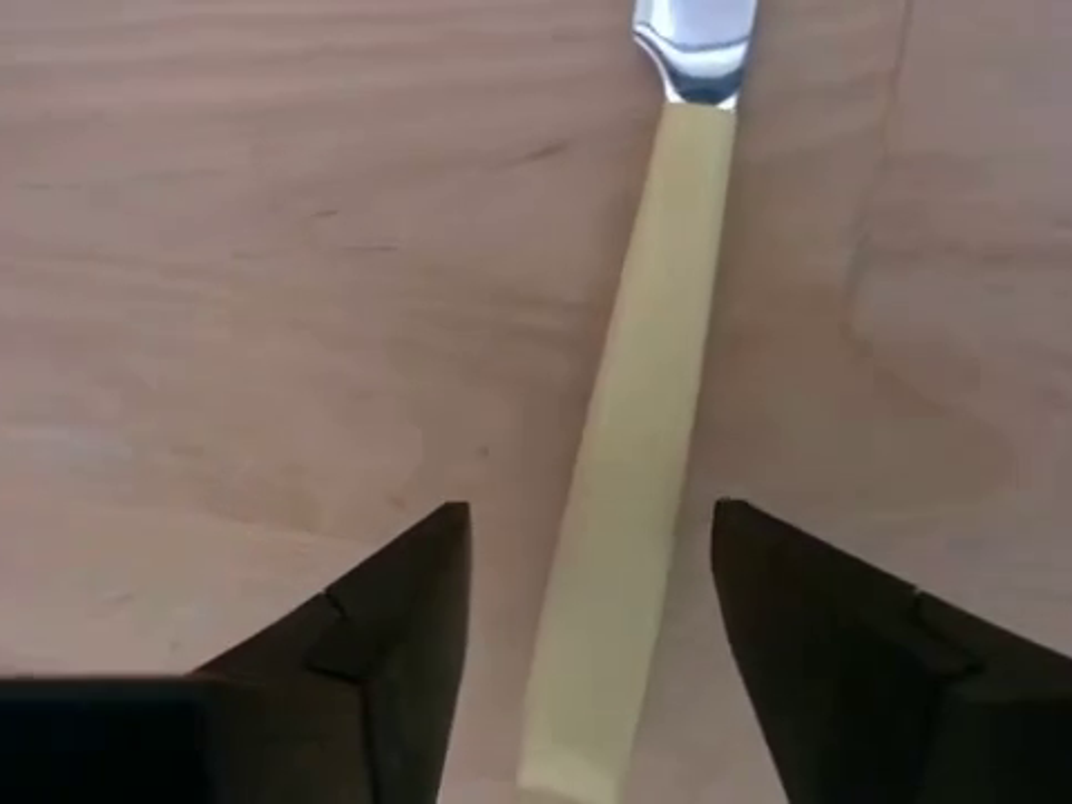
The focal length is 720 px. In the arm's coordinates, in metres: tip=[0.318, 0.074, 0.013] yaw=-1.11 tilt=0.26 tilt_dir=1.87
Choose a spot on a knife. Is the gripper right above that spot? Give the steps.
Knife: at (601, 606)
Going straight down, the gripper lands at: (598, 505)
Offset right in the image ≈ 0.001 m
Offset up in the image ≈ -0.017 m
Image right, in the arm's axes = (cos(yaw), sin(yaw)) = (cos(-1.11), sin(-1.11)) = (0.445, -0.896)
Image up, in the arm's axes = (-sin(yaw), cos(yaw)) = (0.896, 0.445)
Move = offset right * image right + offset up * image up = 0.001 * (0.445, -0.896) + (-0.017) * (0.896, 0.445) = (-0.015, -0.008) m
Goal = tip + move = (0.318, 0.074) + (-0.015, -0.008) = (0.303, 0.066) m
Length of the move = sqrt((-0.015)^2 + (-0.008)^2) = 0.017 m
Lined up (within 0.02 m)? 0.017 < 0.02, so yes
